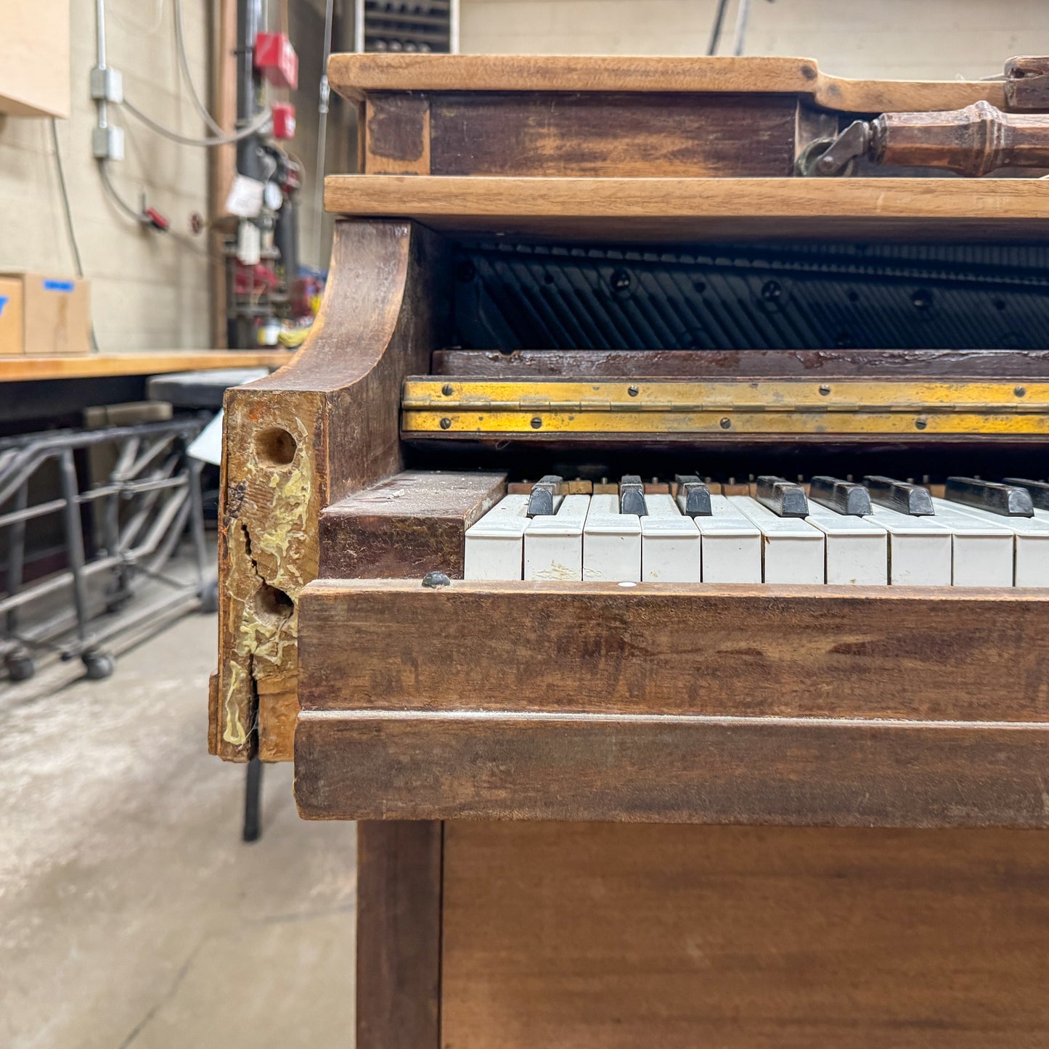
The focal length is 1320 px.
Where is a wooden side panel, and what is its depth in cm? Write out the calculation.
Position in the image: (311, 461)
Edge pixels: (214, 750), (395, 226)
Size in pixels = sqrt((395 - 214)**2 + (750 - 226)**2) = 554 px
Physical size ~ 23.2 cm
Distance = focal length * physical size / size in pixels = 1320 * 23.2 / 554 = 55.3 cm
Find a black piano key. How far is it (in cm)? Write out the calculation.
Position in the image: (990, 496)
Edge pixels: (944, 487), (1034, 507)
Size in pixels = sqrt((1034 - 944)**2 + (507 - 487)**2) = 92 px
Physical size ~ 3.9 cm
Distance = focal length * physical size / size in pixels = 1320 * 3.9 / 92 = 56.0 cm
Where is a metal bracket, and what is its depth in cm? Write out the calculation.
Position in the image: (835, 152)
Edge pixels: (798, 172), (870, 133)
Size in pixels = sqrt((870 - 798)**2 + (172 - 133)**2) = 82 px
Physical size ~ 4.0 cm
Distance = focal length * physical size / size in pixels = 1320 * 4.0 / 82 = 64.4 cm
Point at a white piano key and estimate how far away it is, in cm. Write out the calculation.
Position in the image: (785, 544)
Edge pixels: (740, 495), (820, 582)
Size in pixels = sqrt((820 - 740)**2 + (582 - 495)**2) = 118 px
Physical size ~ 4.6 cm
Distance = focal length * physical size / size in pixels = 1320 * 4.6 / 118 = 51.5 cm
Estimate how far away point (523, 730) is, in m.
0.50
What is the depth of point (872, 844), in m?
0.76
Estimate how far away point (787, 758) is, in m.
0.50
